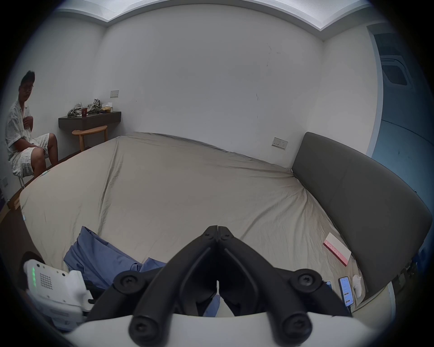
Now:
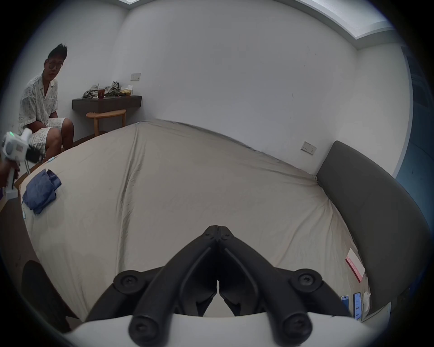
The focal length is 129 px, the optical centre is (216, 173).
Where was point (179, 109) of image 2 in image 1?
[154, 121]
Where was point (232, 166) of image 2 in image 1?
[199, 167]
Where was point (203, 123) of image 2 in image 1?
[176, 132]
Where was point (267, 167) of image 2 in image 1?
[236, 165]
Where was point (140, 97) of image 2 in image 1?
[119, 113]
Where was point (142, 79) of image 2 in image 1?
[120, 95]
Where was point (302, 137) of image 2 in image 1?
[271, 133]
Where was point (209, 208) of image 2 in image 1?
[171, 201]
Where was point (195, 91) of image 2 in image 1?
[167, 103]
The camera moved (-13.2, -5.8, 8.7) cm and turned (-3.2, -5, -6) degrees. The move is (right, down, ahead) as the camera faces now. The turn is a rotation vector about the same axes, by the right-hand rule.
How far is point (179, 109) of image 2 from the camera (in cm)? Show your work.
Same point in image 1: (154, 121)
Lens distortion: too large to triangulate
Depth by eye ≈ 123.7 cm
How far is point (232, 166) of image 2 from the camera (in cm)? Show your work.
Same point in image 1: (199, 167)
Lens distortion: small
With the camera's turn undone = (199, 167) rotated by (3.2, 5, 6) degrees = (211, 159)
Shift in x = 211 − 232 = -21 px
Pixels from centre = 211 − 216 = -5 px
Depth = (focal length × move right − pixels from centre × move ahead) ÷ shift = (129 × (-13.2) − (-5) × 8.7) ÷ (-21) = (-1702.8 − (-43.5)) ÷ (-21) = -1659.3 ÷ (-21) = 79.0 cm
